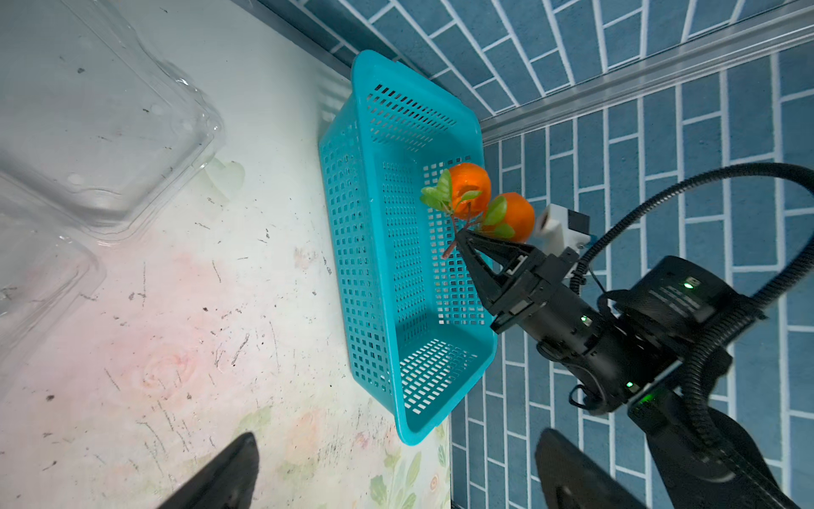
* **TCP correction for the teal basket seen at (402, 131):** right: 0.7cm, then up: 7.3cm
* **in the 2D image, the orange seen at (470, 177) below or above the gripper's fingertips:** above
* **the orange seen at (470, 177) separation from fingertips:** 29.1cm
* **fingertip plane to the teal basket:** 36.2cm
